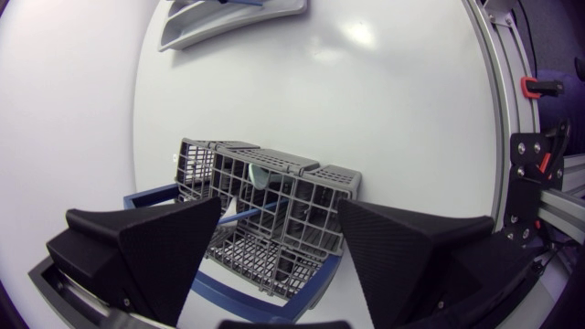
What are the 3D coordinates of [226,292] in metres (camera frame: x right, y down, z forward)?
(-0.035, 0.087, 0.099)

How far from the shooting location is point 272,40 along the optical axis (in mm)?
319

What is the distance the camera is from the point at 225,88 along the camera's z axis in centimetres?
36.5

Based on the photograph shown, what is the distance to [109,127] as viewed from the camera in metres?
0.482

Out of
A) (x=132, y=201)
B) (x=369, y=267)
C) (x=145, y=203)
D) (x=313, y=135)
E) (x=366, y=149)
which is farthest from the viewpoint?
(x=313, y=135)

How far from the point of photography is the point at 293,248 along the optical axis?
18.3 centimetres

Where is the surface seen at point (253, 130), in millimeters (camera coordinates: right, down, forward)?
(-50, -31, 340)

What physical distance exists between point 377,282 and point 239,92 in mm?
348

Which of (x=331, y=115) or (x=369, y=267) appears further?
(x=331, y=115)

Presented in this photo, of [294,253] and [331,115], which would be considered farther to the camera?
[331,115]

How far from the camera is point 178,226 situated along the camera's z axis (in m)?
0.065

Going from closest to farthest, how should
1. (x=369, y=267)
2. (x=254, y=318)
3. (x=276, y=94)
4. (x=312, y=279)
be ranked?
(x=369, y=267) → (x=254, y=318) → (x=312, y=279) → (x=276, y=94)

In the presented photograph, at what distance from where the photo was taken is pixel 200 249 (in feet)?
0.260

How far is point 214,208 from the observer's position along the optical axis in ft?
0.320

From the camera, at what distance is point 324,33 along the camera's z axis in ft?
0.924

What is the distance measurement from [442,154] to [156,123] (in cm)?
61.3

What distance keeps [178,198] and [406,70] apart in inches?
14.13

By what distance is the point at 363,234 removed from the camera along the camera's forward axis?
75 mm

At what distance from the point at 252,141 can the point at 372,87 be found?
205 mm

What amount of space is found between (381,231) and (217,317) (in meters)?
0.622

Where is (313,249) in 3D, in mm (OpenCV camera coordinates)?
(28, 93, 176)

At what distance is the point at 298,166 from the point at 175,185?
0.176m

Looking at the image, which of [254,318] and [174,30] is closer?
[254,318]
